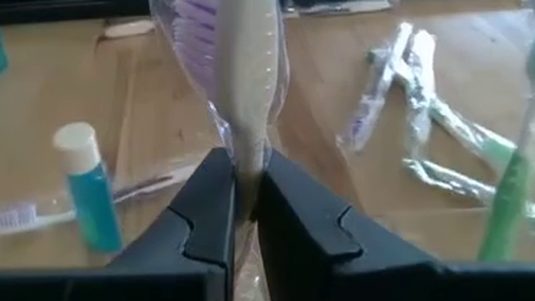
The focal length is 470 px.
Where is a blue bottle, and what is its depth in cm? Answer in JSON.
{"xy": [75, 136], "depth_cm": 25.2}
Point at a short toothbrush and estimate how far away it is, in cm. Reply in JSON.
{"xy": [226, 3], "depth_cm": 8.9}
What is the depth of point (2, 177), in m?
0.352
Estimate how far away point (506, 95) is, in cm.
40.1
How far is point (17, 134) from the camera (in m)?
0.392
